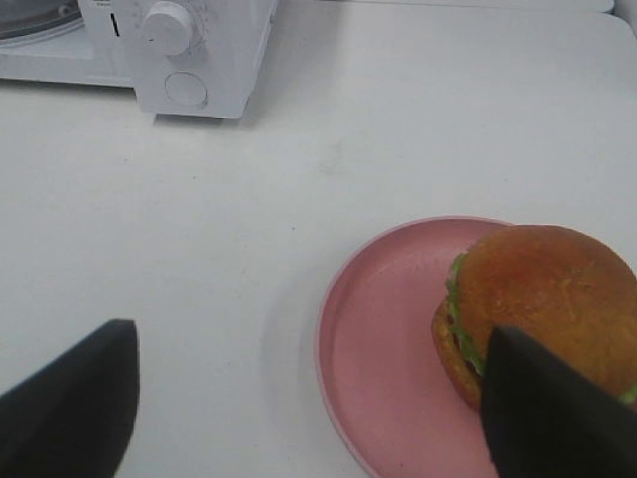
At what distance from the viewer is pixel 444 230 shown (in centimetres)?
42.7

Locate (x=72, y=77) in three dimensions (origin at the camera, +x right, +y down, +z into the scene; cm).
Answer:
(-21.2, -13.9, 51.5)

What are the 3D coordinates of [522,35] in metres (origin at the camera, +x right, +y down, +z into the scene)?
(0.215, -0.215, 0.630)

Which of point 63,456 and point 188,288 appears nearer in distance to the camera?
point 63,456

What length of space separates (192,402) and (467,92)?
380 millimetres

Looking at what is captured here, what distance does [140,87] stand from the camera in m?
0.510

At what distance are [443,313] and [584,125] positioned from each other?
0.273 meters

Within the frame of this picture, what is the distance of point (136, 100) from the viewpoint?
562 millimetres

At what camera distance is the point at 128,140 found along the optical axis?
20.82 inches

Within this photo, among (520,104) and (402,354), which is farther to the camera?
(520,104)

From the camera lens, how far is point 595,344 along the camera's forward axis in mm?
289

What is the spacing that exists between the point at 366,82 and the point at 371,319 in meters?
0.277

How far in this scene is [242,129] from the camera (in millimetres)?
539

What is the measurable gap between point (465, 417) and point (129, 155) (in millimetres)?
343

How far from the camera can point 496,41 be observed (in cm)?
62.4

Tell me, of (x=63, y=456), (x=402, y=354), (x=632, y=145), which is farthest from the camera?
(x=632, y=145)

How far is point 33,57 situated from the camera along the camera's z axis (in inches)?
20.10

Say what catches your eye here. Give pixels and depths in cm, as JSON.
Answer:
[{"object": "plate", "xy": [377, 363], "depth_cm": 37.8}]
